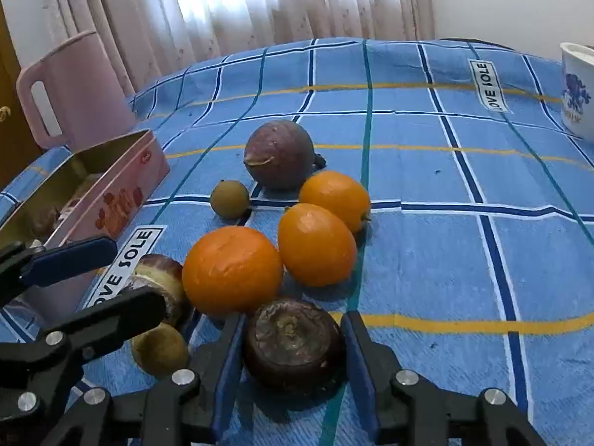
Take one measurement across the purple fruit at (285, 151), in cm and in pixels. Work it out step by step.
Actual size: about 4.7 cm
Edge pixels: (254, 178), (307, 133)
Size in the image = sqrt((307 - 254)^2 + (178 - 133)^2) = 70 px
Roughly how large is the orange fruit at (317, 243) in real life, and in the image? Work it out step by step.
Actual size: about 3.7 cm
Edge pixels: (317, 205), (317, 286)
Size in the image = 286 - 205 = 81 px
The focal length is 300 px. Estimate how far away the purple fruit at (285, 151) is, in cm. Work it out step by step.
Distance = focal length * actual size / size in the image = 300 * 4.7 / 70 = 20.1 cm
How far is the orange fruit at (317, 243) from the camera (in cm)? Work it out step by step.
Distance = focal length * actual size / size in the image = 300 * 3.7 / 81 = 13.7 cm
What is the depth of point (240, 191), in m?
0.19
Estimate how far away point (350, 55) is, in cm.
34.8
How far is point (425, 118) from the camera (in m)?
0.26
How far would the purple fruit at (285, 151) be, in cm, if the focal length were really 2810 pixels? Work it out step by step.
Distance = focal length * actual size / size in the image = 2810 * 4.7 / 70 = 188.7 cm
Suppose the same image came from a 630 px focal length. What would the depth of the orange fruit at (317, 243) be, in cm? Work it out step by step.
Distance = focal length * actual size / size in the image = 630 * 3.7 / 81 = 28.8 cm
